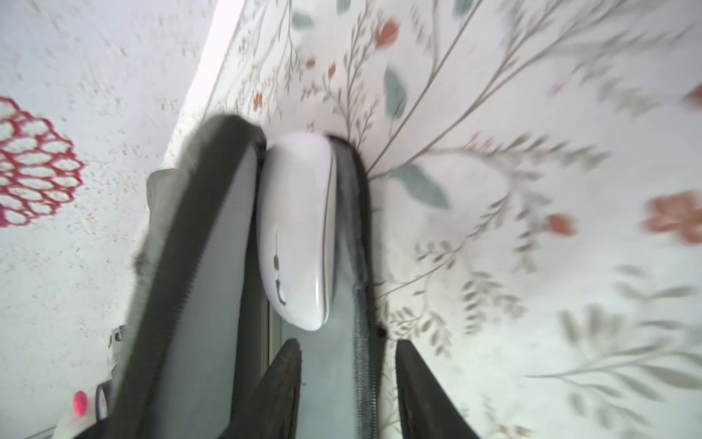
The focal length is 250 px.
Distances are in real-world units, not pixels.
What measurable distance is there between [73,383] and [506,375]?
2.792ft

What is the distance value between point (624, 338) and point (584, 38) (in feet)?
0.363

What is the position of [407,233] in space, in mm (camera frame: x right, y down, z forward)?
(34, 9, 141)

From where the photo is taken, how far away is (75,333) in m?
0.452

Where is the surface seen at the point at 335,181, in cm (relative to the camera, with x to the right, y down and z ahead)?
(-0.7, -1.8, 13.6)

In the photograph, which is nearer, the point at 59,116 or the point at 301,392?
the point at 301,392

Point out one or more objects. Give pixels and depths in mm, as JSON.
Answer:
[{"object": "white mouse", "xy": [297, 227], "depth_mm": 140}]

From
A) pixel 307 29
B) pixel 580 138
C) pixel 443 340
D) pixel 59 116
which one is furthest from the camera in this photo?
pixel 59 116

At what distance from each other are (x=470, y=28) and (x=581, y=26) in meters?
0.044

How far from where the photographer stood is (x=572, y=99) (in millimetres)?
101

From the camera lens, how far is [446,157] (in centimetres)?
12.9

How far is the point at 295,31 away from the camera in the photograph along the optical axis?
0.195 m

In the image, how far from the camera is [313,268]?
5.29 inches

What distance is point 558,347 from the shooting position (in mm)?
103

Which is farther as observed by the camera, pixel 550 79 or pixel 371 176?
pixel 371 176

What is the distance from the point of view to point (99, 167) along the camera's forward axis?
11.91 inches

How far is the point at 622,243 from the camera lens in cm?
9.3

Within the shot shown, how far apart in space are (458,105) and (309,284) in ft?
0.388
